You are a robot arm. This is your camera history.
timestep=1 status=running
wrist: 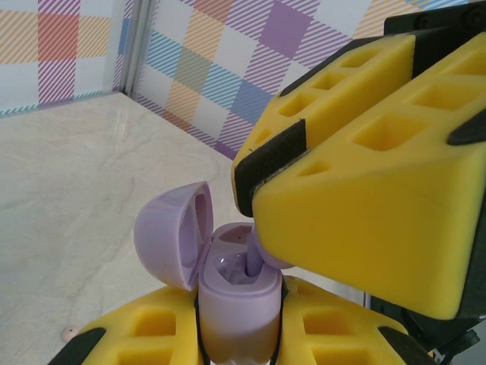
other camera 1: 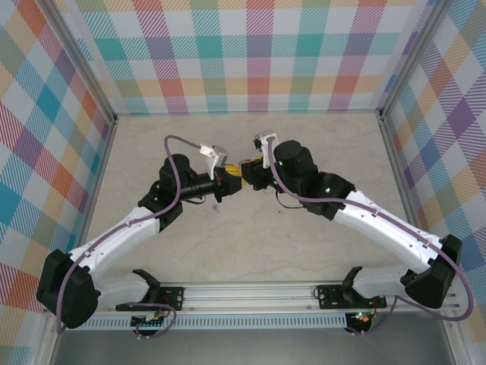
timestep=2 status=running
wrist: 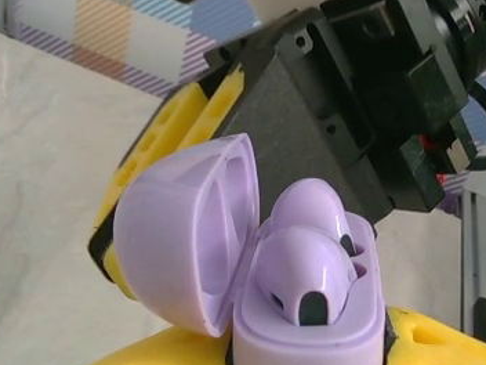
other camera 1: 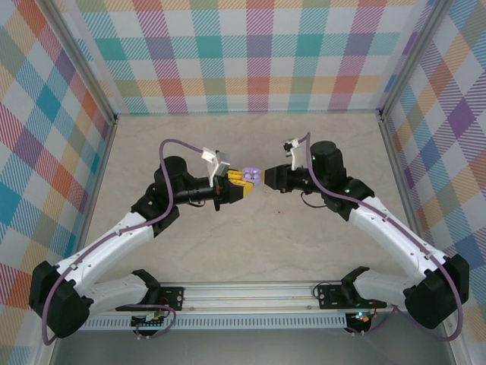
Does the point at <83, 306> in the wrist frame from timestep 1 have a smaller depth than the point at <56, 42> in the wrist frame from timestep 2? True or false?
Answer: true
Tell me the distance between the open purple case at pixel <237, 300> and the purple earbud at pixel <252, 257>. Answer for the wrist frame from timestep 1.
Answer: 1.4 centimeters
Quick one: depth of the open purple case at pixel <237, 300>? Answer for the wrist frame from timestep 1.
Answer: 6.8 centimeters
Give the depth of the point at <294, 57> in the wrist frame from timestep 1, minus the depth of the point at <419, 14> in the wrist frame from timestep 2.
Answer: 51.2 centimeters
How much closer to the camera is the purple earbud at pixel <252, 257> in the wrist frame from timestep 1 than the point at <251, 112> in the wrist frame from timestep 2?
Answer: 5.2 centimeters
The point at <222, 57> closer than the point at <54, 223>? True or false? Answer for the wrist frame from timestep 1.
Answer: false
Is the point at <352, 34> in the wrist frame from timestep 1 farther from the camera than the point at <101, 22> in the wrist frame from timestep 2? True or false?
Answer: false
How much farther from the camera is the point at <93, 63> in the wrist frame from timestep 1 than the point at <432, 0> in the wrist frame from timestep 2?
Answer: 51.9 centimeters
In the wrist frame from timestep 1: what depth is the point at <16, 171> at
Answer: 44.3 centimeters
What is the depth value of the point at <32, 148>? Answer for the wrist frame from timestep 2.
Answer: 60.6 centimeters
